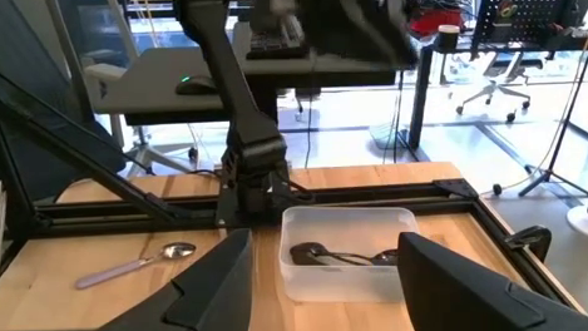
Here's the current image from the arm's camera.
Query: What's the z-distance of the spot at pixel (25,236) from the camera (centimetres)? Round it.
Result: About 63 cm
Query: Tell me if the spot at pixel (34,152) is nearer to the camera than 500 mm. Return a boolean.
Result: False
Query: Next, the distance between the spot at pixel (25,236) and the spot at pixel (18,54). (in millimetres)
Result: About 1329 mm
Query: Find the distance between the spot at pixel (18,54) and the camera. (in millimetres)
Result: About 1630 mm
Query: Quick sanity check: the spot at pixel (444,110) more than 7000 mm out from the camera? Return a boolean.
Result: False
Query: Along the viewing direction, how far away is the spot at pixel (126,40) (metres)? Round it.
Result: About 1.99 m
